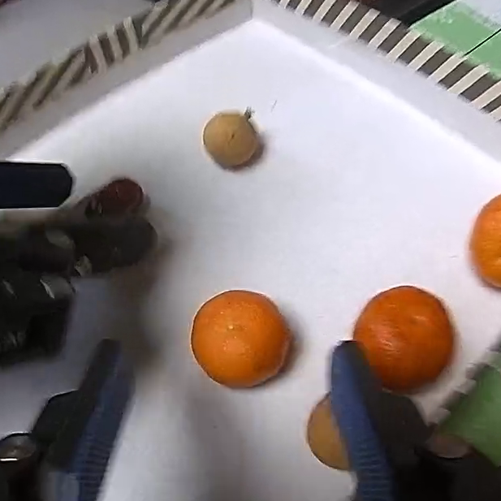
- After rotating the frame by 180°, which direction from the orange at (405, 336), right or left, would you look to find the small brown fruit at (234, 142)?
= right
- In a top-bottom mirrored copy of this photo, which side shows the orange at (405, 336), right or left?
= right
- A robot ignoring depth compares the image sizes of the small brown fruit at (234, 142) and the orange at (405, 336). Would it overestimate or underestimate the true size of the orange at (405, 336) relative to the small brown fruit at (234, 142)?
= overestimate
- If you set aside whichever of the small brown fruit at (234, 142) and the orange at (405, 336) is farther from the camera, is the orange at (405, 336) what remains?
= yes
